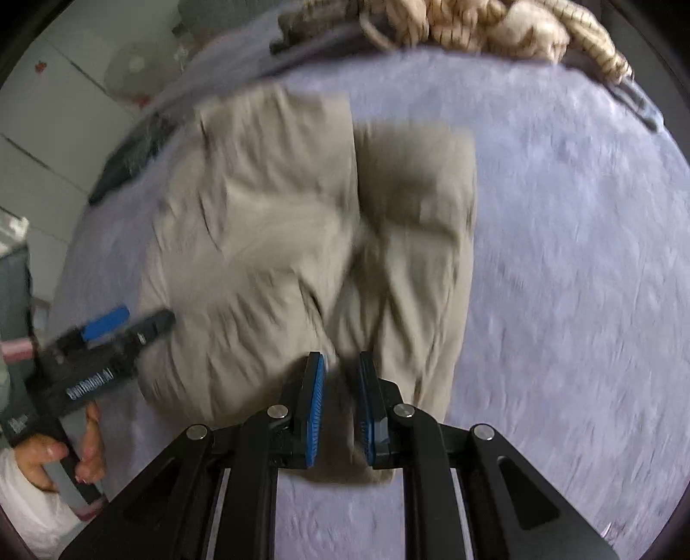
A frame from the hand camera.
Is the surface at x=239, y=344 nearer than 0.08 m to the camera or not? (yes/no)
No.

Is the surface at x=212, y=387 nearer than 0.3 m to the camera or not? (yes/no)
Yes.

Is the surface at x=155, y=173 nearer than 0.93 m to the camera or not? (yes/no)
Yes.

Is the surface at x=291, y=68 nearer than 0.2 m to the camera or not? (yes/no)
No.

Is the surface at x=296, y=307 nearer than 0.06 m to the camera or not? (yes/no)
No.

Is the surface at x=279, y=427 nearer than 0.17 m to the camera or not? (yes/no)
Yes.

